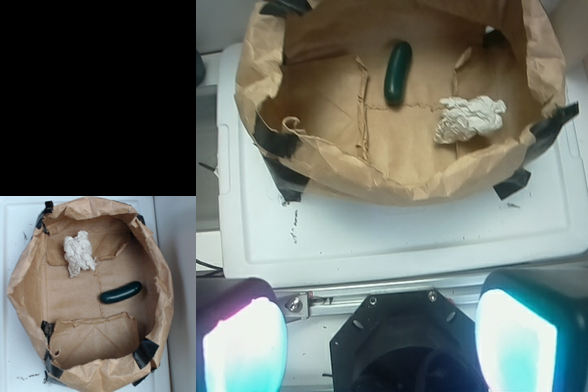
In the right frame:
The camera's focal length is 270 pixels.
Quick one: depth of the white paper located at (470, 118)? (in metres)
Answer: Around 0.244 metres.
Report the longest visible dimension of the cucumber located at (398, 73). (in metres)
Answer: 0.073 metres or so.
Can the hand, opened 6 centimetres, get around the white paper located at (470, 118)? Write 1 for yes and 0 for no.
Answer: 1
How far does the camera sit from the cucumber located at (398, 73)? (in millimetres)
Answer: 285 millimetres or so.
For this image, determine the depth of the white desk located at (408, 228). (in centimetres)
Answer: 28.1 centimetres or so.
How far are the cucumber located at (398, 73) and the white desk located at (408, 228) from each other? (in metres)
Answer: The distance is about 0.166 metres.
